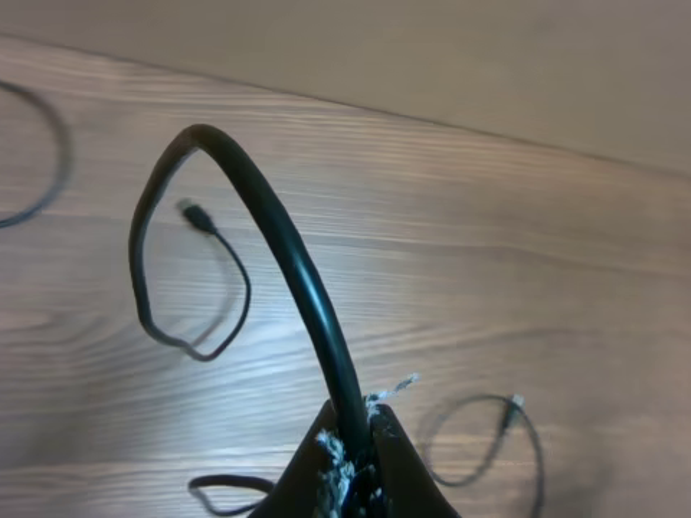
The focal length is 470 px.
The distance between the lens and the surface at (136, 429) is 41.2 centimetres.
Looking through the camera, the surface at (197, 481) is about 41.9 centimetres away.
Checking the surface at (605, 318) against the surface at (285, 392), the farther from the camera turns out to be the surface at (605, 318).
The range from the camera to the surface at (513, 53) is 46.7 centimetres.
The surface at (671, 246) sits 70.5 centimetres from the camera.
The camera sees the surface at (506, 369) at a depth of 55.3 centimetres.
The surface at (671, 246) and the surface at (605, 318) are 20.1 centimetres apart.
